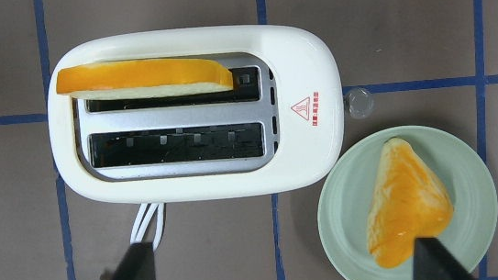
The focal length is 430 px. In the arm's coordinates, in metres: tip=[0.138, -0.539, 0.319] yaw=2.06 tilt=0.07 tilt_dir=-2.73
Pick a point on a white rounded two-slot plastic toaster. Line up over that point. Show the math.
White rounded two-slot plastic toaster: at (267, 136)
Where the gripper would land: (265, 164)
Error right in the image ≈ 0.002 m
Error up in the image ≈ 0.021 m
Image right, in the arm's axes = (cos(yaw), sin(yaw)) = (cos(2.06), sin(2.06)) = (-0.470, 0.883)
Image up, in the arm's axes = (-sin(yaw), cos(yaw)) = (-0.883, -0.470)
Move = error right × image right + error up × image up = 0.002 × (-0.470, 0.883) + 0.021 × (-0.883, -0.470) = (-0.019, -0.008) m
Goal = tip + move = (0.138, -0.539) + (-0.019, -0.008) = (0.119, -0.547) m
Distance to move = √((-0.019)² + (-0.008)²) = 0.021 m
Lined up before the move (within 0.02 m)? 0.021 ≥ 0.02, so no
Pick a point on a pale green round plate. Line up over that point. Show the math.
Pale green round plate: at (346, 195)
Where the gripper would land: (265, 164)
Error right in the image ≈ 0.097 m
Error up in the image ≈ -0.071 m
Image right, in the arm's axes = (cos(yaw), sin(yaw)) = (cos(2.06), sin(2.06)) = (-0.470, 0.883)
Image up, in the arm's axes = (-sin(yaw), cos(yaw)) = (-0.883, -0.470)
Move = error right × image right + error up × image up = 0.097 × (-0.470, 0.883) + (-0.071) × (-0.883, -0.470) = (0.017, 0.119) m
Goal = tip + move = (0.138, -0.539) + (0.017, 0.119) = (0.155, -0.420) m
Distance to move = √(0.017² + 0.119²) = 0.120 m
Lined up before the move (within 0.02 m)? 0.120 ≥ 0.02, so no
